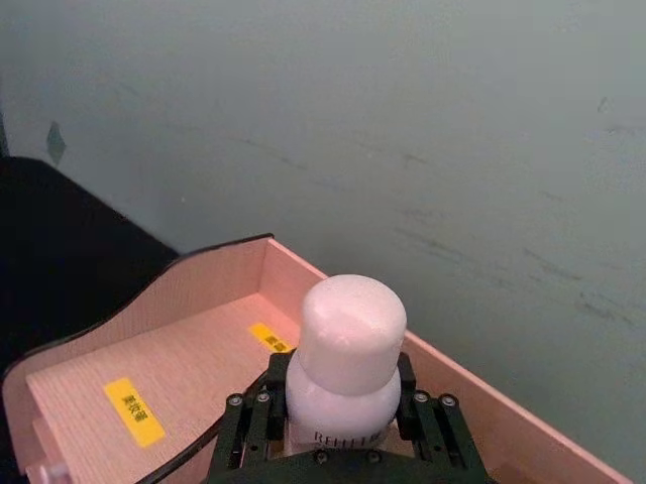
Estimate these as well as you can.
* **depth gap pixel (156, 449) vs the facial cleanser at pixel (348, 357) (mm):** 86
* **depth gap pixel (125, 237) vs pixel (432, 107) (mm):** 249
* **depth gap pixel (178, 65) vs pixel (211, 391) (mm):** 199
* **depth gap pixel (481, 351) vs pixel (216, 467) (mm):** 209
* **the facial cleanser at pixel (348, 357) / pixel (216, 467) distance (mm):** 48
